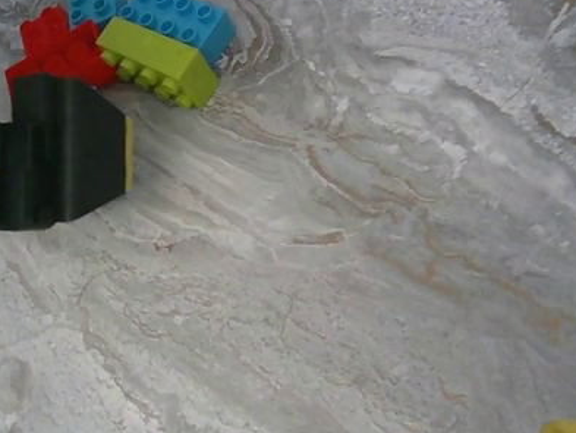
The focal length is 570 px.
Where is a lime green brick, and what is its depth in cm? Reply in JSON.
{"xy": [148, 59], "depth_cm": 30.0}
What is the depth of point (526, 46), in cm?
26.8
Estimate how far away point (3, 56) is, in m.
0.387
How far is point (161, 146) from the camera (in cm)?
31.9
